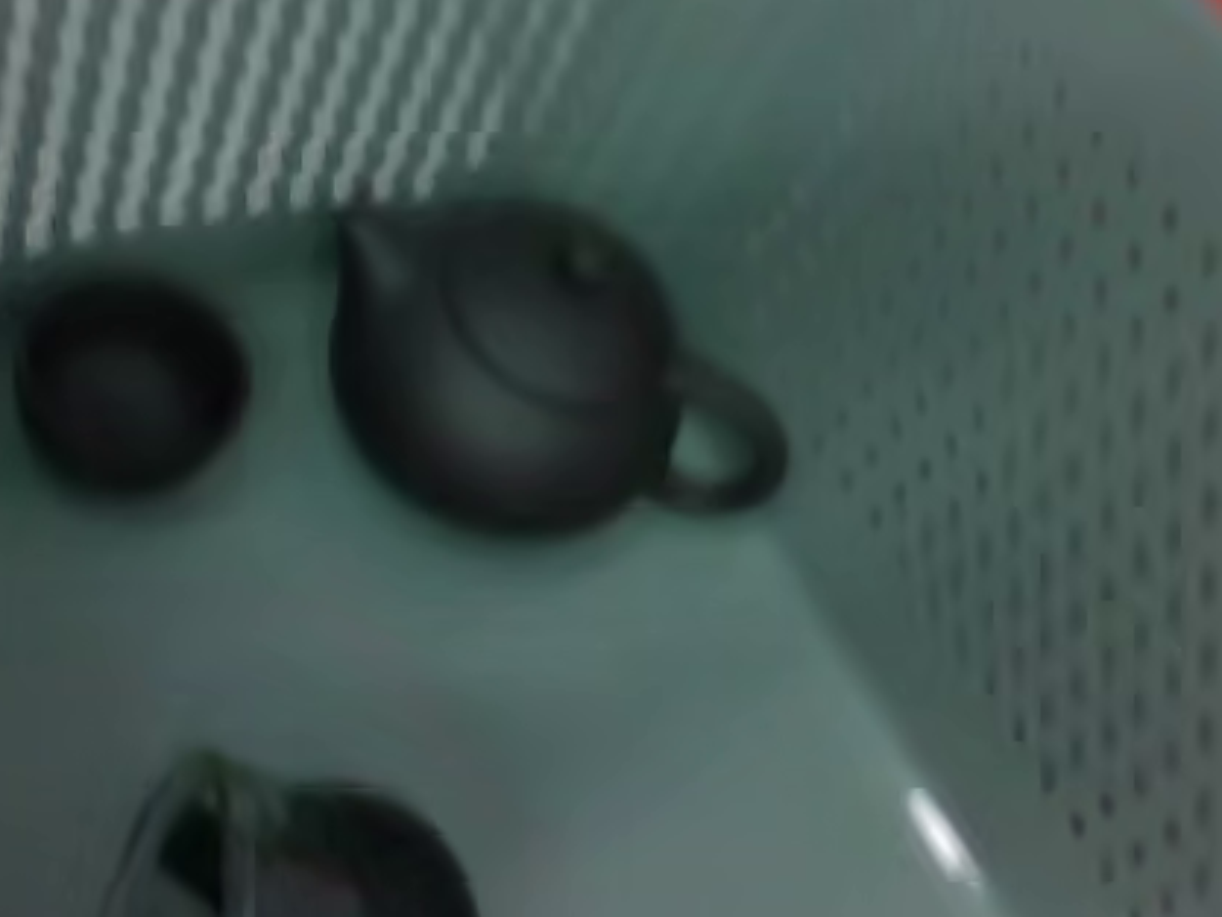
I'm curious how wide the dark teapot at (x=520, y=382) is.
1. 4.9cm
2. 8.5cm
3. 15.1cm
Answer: 2. 8.5cm
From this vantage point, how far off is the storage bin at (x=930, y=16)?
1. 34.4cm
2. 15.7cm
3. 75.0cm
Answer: 1. 34.4cm
